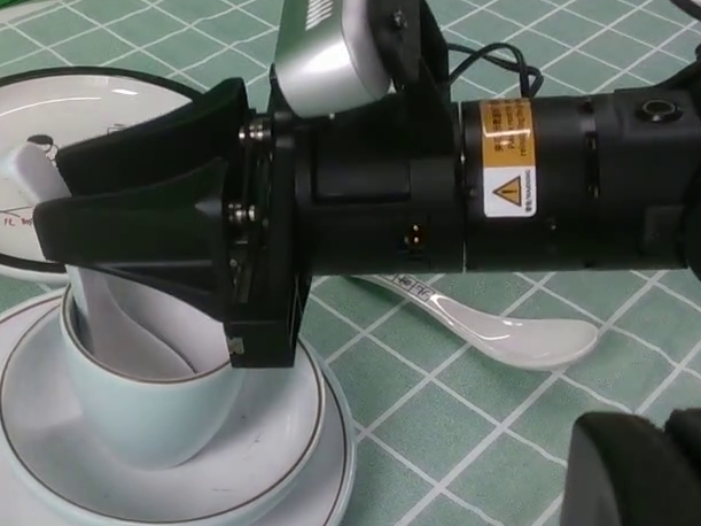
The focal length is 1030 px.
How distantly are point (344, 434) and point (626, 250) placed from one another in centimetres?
15.6

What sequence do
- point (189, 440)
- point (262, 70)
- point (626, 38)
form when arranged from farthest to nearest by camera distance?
point (626, 38)
point (262, 70)
point (189, 440)

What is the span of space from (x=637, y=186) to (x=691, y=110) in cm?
2.8

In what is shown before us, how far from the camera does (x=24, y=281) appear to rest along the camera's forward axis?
1.659 ft

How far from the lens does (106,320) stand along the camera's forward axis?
39.0 centimetres

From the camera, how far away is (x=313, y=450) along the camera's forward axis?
390mm

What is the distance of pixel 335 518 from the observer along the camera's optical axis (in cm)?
40.6

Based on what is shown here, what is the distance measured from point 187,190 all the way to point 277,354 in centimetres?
5.9

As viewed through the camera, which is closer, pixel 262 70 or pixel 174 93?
pixel 174 93

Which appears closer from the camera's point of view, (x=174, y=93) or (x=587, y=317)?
(x=587, y=317)

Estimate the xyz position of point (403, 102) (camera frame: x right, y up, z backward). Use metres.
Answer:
(0.016, 0.048, -0.311)

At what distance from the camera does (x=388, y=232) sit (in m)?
0.325

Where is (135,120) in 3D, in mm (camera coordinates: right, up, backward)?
(-129, 86, -614)

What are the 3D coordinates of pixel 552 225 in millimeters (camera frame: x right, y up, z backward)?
(61, 12, -325)

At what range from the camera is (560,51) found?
2.489 ft

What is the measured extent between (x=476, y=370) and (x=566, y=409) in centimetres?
4.4

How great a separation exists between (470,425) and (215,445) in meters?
0.121

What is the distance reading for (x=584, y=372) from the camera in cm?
51.5

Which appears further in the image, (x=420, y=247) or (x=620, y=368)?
(x=620, y=368)

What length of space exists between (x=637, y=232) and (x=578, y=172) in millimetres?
27

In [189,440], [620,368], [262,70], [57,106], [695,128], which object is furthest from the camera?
[262,70]

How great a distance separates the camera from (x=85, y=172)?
35.0cm

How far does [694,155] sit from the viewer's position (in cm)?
31.9
